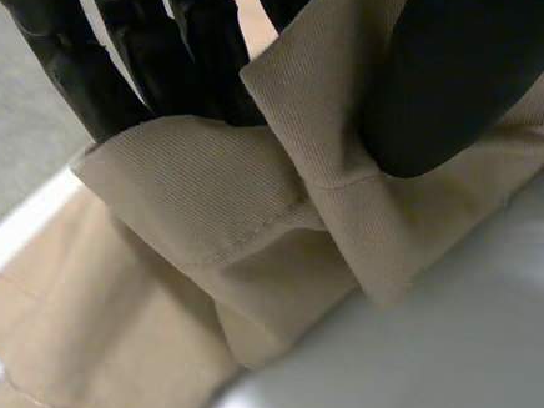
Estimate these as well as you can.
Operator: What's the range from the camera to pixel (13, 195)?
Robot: 55.3 centimeters
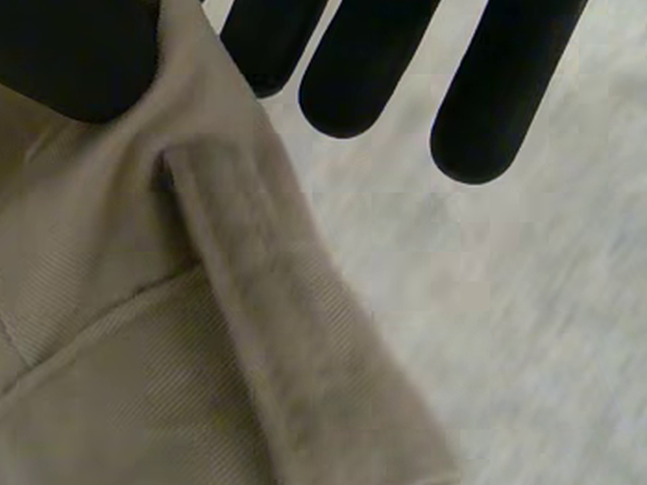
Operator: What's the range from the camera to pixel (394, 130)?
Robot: 63.8 centimeters
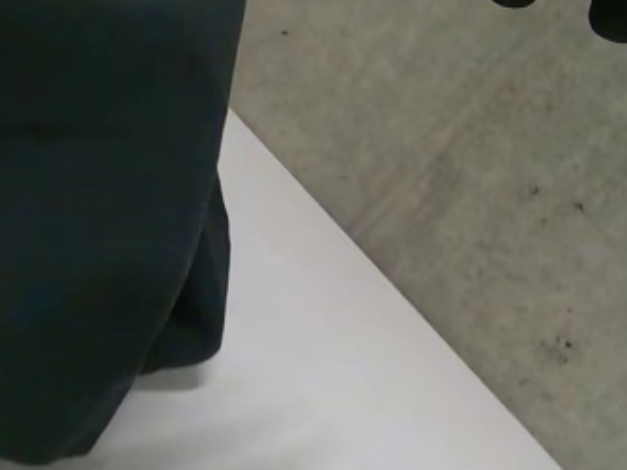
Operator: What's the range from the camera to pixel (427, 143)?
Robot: 70.1 centimeters
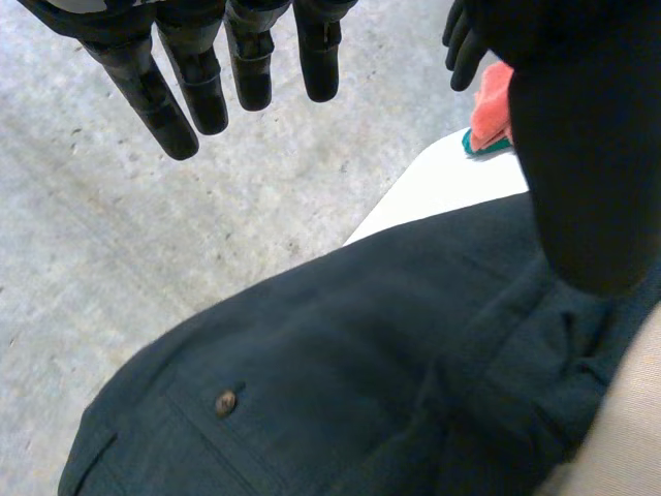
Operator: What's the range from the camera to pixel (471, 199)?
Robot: 56.2 centimeters
